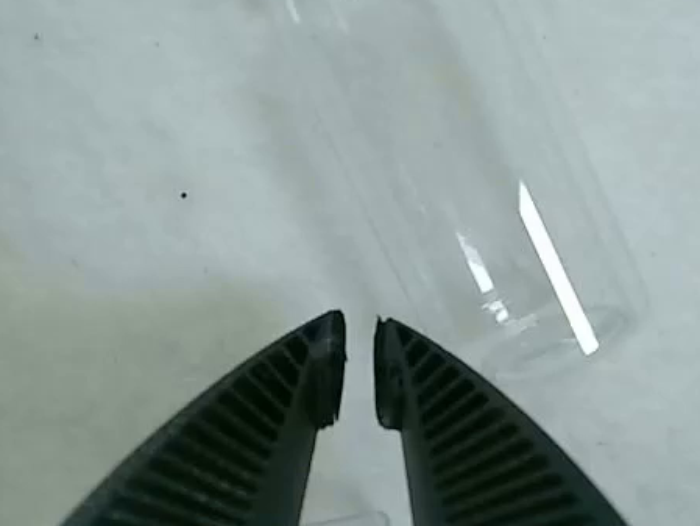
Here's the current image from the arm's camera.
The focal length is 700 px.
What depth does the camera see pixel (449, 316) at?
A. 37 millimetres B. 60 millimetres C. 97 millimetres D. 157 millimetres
D.
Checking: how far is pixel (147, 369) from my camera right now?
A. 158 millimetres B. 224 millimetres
A.
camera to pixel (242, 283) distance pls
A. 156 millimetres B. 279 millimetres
A.
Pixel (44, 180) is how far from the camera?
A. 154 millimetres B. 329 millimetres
A.
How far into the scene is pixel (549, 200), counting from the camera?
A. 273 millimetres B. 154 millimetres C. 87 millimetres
B.
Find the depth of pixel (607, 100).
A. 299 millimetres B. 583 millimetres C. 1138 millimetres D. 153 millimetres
D.
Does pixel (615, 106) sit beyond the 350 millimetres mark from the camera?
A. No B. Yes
A.
